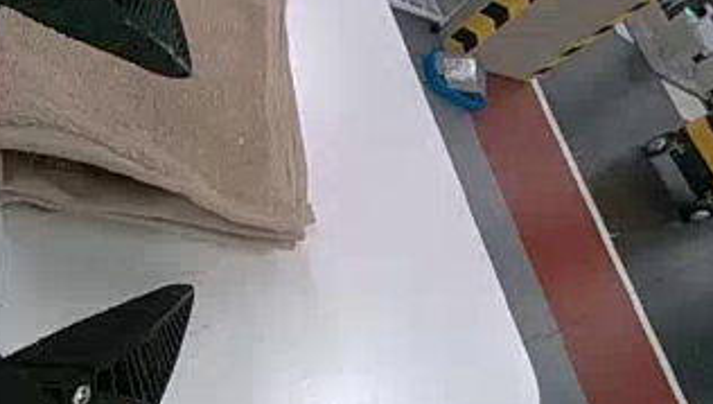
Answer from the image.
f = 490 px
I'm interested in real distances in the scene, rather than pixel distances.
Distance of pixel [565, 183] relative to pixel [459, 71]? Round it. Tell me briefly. Around 1.0 m.
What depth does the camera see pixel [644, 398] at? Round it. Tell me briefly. 2.2 m, roughly.
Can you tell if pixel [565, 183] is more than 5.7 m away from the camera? Nope
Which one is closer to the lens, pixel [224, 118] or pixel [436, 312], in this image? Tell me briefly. Going with pixel [224, 118].
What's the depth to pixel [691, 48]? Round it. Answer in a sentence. It's roughly 5.3 m from the lens.
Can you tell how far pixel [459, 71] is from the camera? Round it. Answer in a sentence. Its depth is about 2.1 m.
